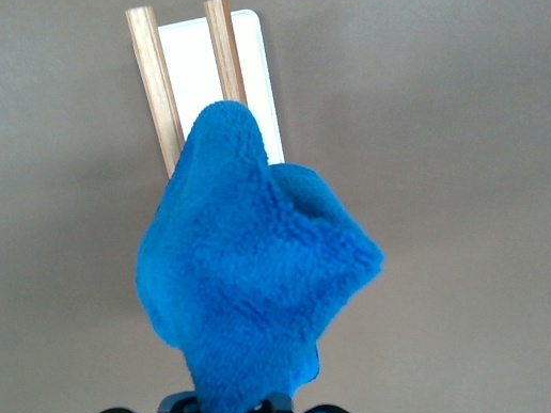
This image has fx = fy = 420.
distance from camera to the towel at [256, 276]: 130 mm
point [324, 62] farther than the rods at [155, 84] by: 137 mm
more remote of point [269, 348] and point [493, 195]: Point [493, 195]
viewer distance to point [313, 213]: 137 mm
